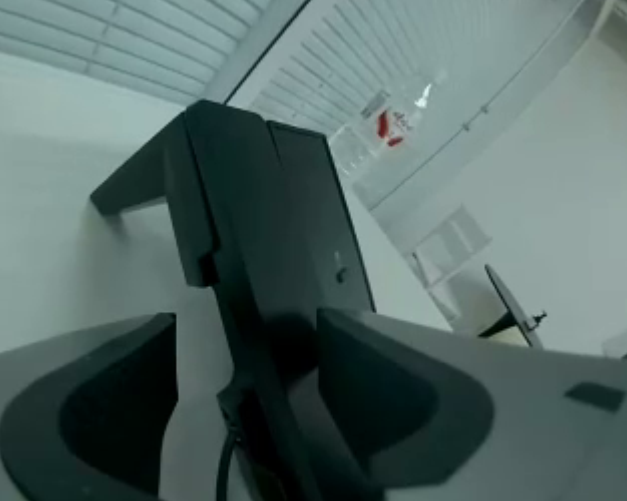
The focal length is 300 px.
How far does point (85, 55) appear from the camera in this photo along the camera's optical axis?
0.190m

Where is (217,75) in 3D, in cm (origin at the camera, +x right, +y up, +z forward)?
(-11.2, 21.2, 31.2)

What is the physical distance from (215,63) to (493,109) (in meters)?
1.347

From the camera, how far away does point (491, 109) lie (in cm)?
117.8

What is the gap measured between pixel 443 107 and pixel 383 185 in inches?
15.91

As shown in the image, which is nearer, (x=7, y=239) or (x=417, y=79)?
(x=7, y=239)

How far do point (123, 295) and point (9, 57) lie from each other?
205 mm

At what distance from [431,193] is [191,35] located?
1999 millimetres

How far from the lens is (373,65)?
1.576 ft

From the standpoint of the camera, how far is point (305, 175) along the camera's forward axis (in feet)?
0.510

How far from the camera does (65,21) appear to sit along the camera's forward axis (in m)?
0.149

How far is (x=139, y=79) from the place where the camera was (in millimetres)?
254

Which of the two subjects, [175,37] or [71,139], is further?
[175,37]

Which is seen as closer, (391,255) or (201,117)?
(201,117)

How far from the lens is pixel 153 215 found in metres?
0.176

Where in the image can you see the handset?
(267, 321)

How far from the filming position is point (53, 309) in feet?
0.345

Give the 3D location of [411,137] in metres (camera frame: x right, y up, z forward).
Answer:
(0.318, 0.338, 0.909)
